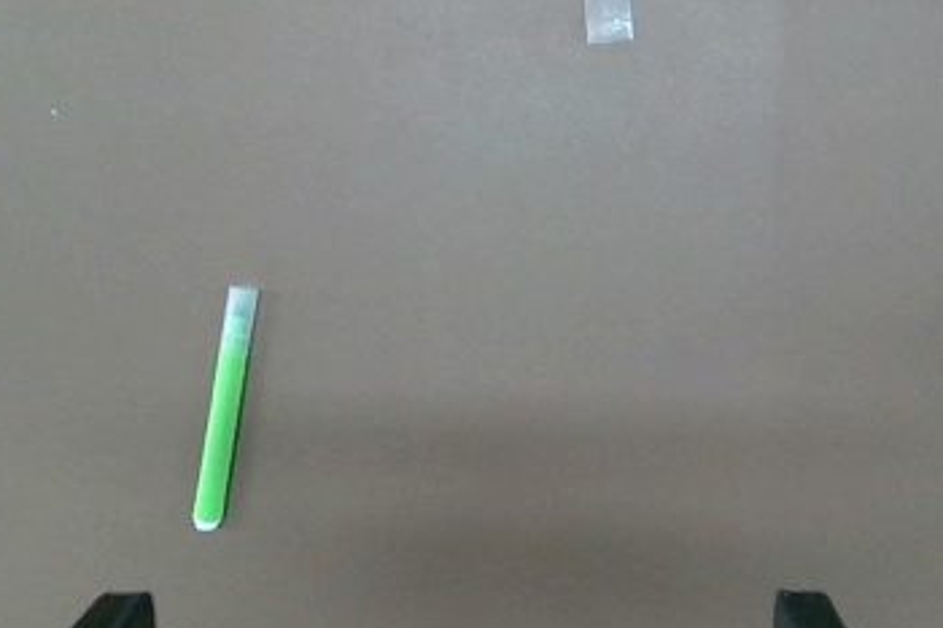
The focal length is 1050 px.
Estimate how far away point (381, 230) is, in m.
0.559
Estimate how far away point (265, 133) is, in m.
0.560
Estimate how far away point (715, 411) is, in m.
0.555
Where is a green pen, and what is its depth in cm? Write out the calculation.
Pixel: (241, 300)
Edges: (207, 528), (244, 285)
Apparent size = √((244 − 207)² + (528 − 285)²) = 246 px
Actual size ≈ 13.1 cm
Depth = focal length × actual size ÷ apparent size = 1050 × 13.1 ÷ 246 = 55.9 cm
